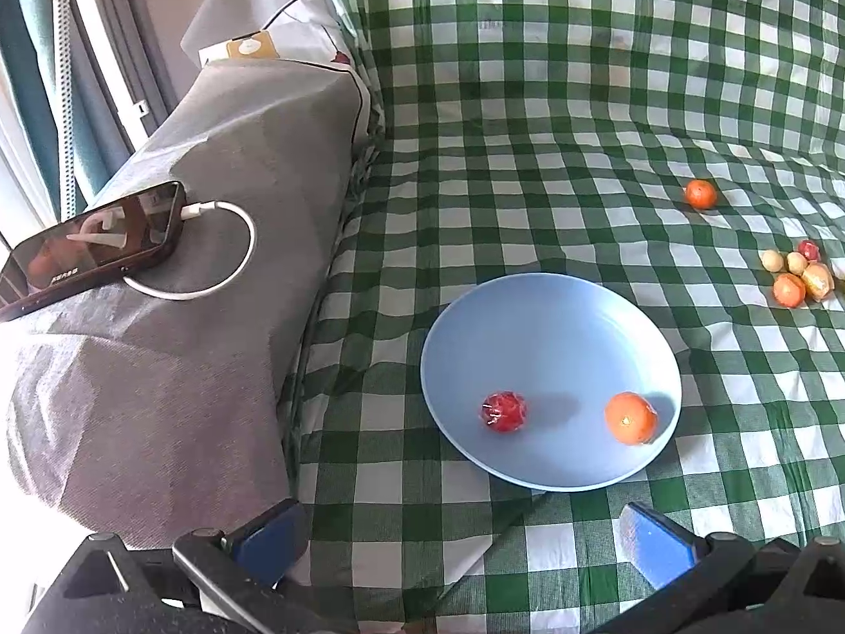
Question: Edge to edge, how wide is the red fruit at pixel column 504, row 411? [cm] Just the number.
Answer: 3.2

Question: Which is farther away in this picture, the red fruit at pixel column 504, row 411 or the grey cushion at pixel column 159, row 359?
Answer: red fruit

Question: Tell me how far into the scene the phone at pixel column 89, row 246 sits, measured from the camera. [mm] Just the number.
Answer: 219

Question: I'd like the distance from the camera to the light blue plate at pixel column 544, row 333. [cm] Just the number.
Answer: 38.0

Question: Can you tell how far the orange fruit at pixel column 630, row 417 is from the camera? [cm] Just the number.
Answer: 31.0

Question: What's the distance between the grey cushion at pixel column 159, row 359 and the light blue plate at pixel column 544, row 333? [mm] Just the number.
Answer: 280

